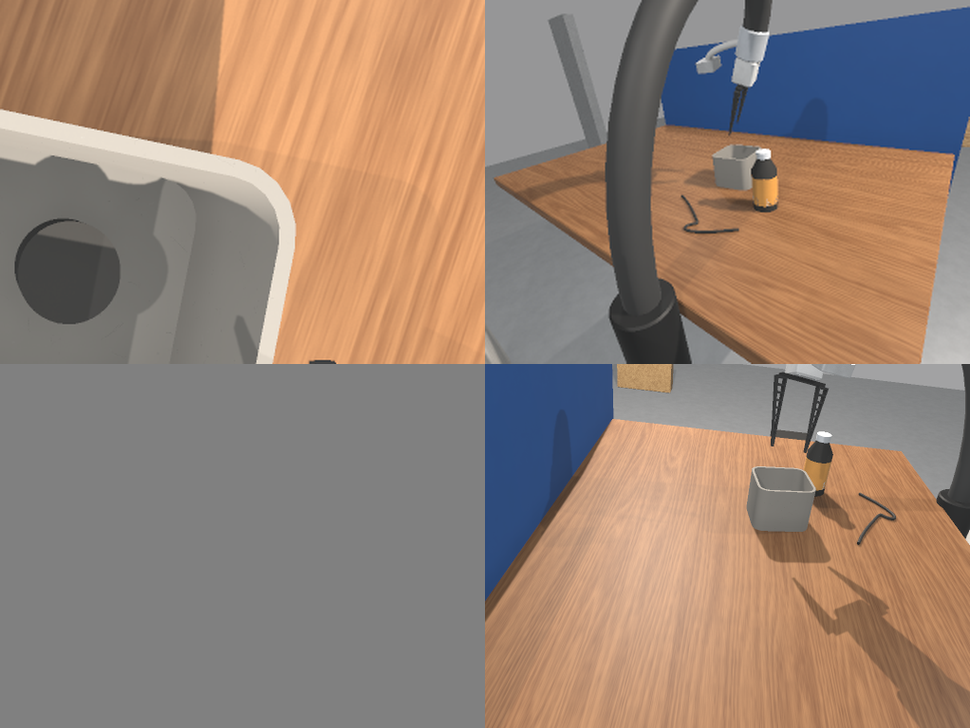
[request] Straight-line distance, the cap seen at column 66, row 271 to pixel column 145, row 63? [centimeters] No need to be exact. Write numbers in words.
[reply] Eight centimetres
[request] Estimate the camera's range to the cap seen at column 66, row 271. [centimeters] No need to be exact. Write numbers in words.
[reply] Twenty-six centimetres
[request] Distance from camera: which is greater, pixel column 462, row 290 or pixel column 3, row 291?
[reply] Pixel column 462, row 290
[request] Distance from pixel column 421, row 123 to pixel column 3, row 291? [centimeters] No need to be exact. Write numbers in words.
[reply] Seventeen centimetres
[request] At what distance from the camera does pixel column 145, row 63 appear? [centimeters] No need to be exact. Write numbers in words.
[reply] Twenty-nine centimetres
